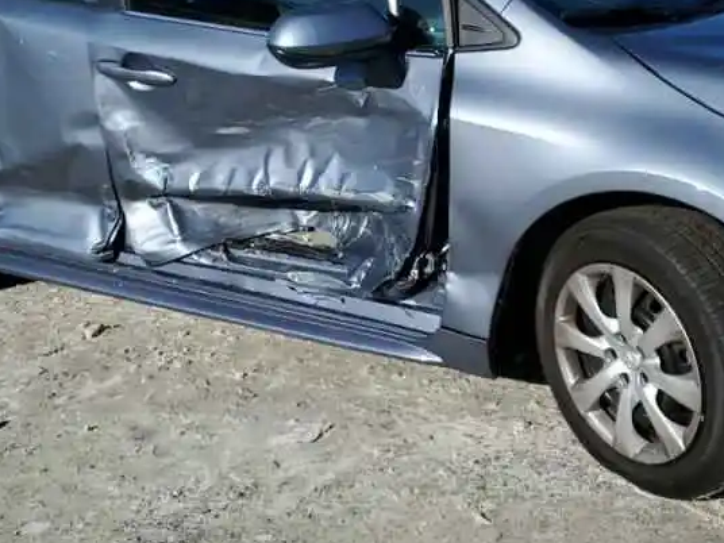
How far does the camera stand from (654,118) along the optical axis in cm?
324

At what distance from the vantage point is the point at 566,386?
11.6ft

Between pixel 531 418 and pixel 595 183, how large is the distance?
90 cm

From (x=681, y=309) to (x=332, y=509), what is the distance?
1.00 meters

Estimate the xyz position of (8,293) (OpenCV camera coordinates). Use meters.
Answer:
(-1.23, 0.07, 5.21)

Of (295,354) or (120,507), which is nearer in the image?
(120,507)

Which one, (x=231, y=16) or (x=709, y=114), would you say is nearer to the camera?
(x=709, y=114)

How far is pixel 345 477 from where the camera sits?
373 cm

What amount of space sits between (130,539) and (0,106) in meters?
1.60

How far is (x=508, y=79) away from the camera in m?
3.48

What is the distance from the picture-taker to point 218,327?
15.6 feet

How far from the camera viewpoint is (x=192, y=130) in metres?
4.08

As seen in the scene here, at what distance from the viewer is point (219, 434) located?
4.02m

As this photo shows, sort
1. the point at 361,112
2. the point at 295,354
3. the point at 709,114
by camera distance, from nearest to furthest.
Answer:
the point at 709,114
the point at 361,112
the point at 295,354

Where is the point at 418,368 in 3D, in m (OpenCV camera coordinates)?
(0.17, 0.28, 4.34)

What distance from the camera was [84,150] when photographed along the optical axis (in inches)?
171

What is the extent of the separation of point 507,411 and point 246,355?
36.0 inches

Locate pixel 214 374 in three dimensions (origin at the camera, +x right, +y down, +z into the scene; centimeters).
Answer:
(-44, 30, 441)

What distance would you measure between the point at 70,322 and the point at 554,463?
6.29 ft

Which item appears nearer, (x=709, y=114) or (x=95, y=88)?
(x=709, y=114)

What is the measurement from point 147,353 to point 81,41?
1000mm

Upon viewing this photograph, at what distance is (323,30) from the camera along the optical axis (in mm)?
3557

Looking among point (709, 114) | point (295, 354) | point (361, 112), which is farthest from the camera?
point (295, 354)
